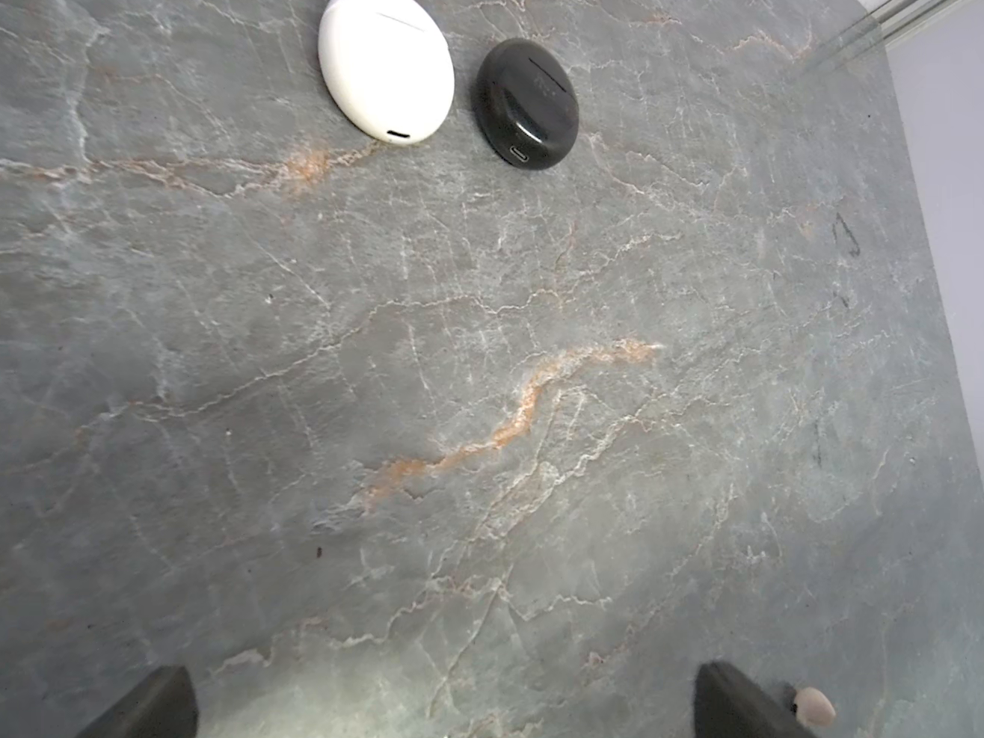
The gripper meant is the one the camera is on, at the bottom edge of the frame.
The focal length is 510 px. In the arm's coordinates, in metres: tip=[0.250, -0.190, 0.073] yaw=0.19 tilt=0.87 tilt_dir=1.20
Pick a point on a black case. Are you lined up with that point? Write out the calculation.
Black case: pixel (525, 105)
Where the gripper would land, going straight down: (315, 647)
Error right in the image: about 0.067 m
Error up in the image: about 0.186 m
Image right, in the arm's axes = (cos(yaw), sin(yaw)) = (cos(0.19), sin(0.19)) = (0.982, 0.189)
Image up, in the arm's axes = (-sin(yaw), cos(yaw)) = (-0.189, 0.982)
Move = error right * image right + error up * image up = 0.067 * (0.982, 0.189) + 0.186 * (-0.189, 0.982) = (0.031, 0.195) m
New position = tip + move = (0.250, -0.190) + (0.031, 0.195) = (0.281, 0.005) m
Length of the move = sqrt(0.031^2 + 0.195^2) = 0.197 m
Lined up (within 0.02 m)? 0.197 >= 0.02, so no
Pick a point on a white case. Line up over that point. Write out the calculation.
White case: pixel (386, 61)
Where the gripper would land, going straight down: (315, 647)
Error right in the image: about 0.007 m
Error up in the image: about 0.173 m
Image right, in the arm's axes = (cos(yaw), sin(yaw)) = (cos(0.19), sin(0.19)) = (0.982, 0.189)
Image up, in the arm's axes = (-sin(yaw), cos(yaw)) = (-0.189, 0.982)
Move = error right * image right + error up * image up = 0.007 * (0.982, 0.189) + 0.173 * (-0.189, 0.982) = (-0.026, 0.171) m
New position = tip + move = (0.250, -0.190) + (-0.026, 0.171) = (0.224, -0.019) m
Length of the move = sqrt((-0.026)^2 + 0.171^2) = 0.173 m
Lined up before moving (within 0.02 m)? 0.173 >= 0.02, so no
